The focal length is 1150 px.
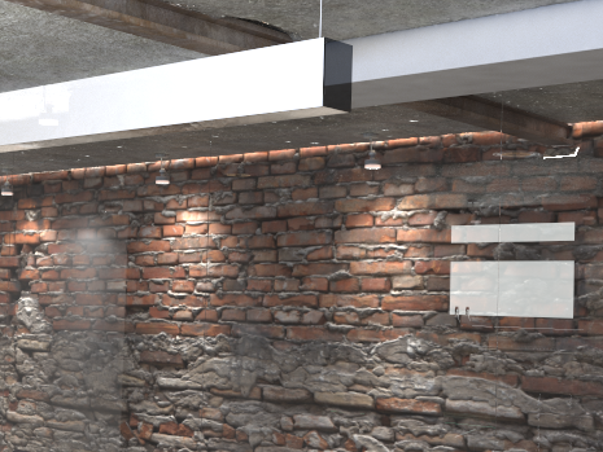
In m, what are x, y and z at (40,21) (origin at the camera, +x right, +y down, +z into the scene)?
(-0.79, -0.62, 3.45)

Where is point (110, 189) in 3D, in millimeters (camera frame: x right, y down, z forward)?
(-939, -179, 5622)

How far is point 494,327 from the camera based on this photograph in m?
4.22

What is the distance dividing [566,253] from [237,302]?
1.56m

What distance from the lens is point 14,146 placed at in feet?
7.91

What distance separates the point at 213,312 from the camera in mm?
5118

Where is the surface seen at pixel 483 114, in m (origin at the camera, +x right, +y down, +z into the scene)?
(0.67, -0.41, 4.32)

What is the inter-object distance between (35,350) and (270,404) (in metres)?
1.63

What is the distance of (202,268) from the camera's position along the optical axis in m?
5.18

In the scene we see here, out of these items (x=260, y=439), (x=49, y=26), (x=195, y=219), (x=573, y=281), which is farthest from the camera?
(x=195, y=219)

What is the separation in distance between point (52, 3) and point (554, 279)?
81.4 inches

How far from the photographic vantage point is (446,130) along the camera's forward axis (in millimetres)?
4416

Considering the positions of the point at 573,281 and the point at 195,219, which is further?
the point at 195,219

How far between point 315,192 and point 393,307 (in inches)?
24.5

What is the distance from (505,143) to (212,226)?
4.90ft

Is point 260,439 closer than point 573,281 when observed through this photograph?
No

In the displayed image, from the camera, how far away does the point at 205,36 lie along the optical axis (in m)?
3.31

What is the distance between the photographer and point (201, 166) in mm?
5235

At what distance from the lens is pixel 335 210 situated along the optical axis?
186 inches

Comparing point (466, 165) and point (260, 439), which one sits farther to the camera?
point (260, 439)

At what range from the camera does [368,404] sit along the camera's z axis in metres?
4.55

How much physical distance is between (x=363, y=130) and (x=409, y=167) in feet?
0.92

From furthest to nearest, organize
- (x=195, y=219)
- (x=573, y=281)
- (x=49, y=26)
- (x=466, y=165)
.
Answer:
(x=195, y=219) > (x=466, y=165) > (x=573, y=281) > (x=49, y=26)
